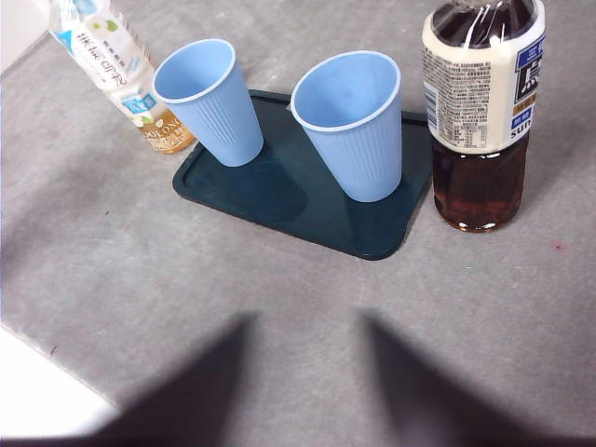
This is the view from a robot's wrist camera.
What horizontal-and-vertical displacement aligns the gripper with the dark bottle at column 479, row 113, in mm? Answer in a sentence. Lining up the fingers on the dark bottle at column 479, row 113 means moving them 96 millimeters to the right and 44 millimeters up.
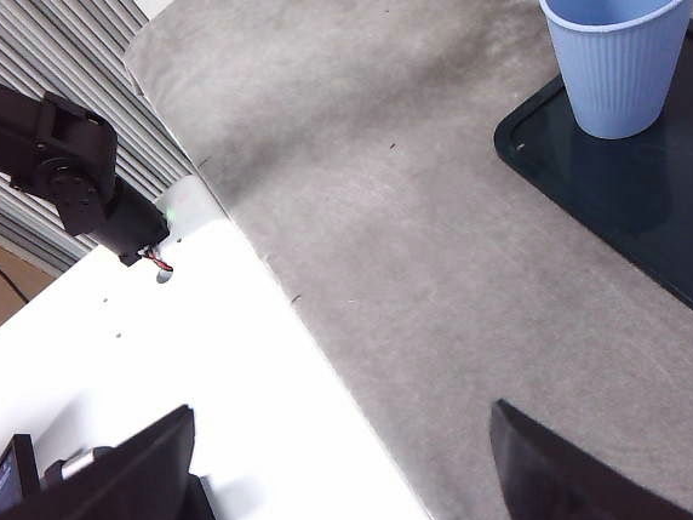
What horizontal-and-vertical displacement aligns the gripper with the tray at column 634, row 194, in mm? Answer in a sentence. Lining up the fingers on the tray at column 634, row 194 means moving them 190 millimeters to the right and 0 millimeters up.
